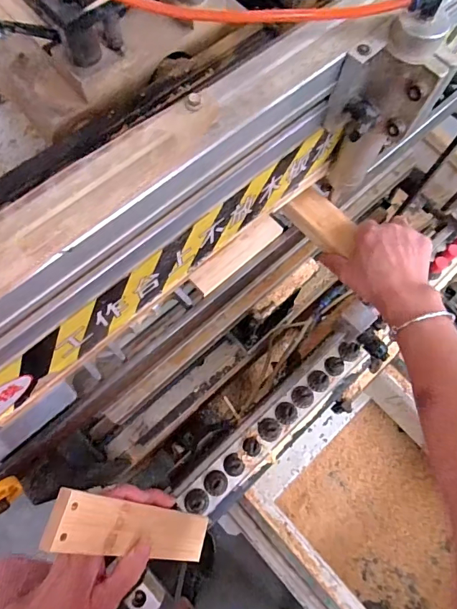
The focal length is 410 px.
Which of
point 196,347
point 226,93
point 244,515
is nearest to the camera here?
point 226,93

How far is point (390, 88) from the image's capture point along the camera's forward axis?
0.323m

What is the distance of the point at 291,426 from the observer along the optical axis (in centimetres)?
55.5

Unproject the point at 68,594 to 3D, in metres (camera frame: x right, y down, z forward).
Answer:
(-0.128, 0.233, 0.333)

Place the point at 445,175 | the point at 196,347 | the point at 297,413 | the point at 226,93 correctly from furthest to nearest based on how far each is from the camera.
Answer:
the point at 445,175
the point at 196,347
the point at 297,413
the point at 226,93

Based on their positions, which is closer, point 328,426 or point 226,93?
point 226,93

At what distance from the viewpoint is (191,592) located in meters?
1.146

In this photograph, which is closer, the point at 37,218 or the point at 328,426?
the point at 37,218

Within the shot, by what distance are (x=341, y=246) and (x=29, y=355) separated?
0.340 m

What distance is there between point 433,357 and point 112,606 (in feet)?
1.095

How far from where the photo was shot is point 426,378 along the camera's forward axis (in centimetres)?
35.2

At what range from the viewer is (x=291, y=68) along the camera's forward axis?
28.5 cm

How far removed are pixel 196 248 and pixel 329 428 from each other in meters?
1.040

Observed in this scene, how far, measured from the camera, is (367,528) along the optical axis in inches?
48.13

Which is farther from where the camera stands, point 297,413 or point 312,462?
point 312,462

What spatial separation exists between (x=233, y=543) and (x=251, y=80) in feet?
4.158

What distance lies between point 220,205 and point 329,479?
1.156 metres

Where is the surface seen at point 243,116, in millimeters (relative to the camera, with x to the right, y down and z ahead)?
(10, -124, 273)

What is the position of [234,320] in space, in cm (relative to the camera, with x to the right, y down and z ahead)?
(0.9, 2.4, 63.6)

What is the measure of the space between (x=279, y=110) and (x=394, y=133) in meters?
0.115

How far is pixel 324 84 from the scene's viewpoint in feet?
1.040

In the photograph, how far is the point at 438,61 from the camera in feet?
0.996

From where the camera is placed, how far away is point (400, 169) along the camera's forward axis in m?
0.715
